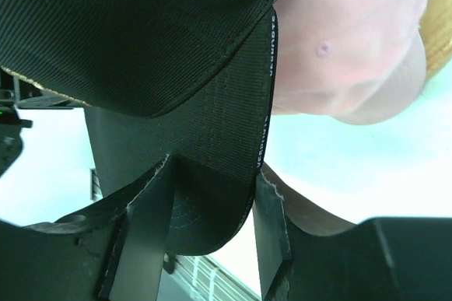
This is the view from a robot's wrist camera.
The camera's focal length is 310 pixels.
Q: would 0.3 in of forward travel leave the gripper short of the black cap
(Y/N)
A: Y
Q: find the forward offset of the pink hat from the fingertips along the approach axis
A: About 1.9 in
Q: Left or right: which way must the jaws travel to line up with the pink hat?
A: Right
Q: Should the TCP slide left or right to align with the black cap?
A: Left
